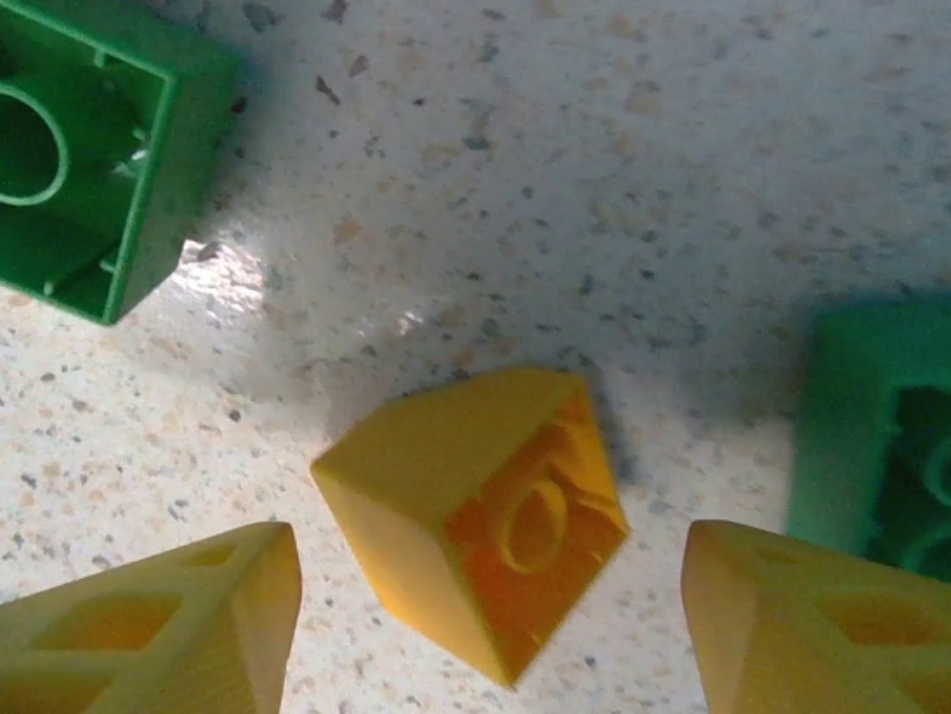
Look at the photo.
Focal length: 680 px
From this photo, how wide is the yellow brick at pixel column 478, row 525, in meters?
0.041 m
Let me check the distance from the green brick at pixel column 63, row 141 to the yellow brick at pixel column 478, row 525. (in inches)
2.6 in
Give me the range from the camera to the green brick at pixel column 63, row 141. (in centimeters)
7.1 cm
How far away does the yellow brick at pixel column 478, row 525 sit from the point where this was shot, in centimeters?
8.9 cm
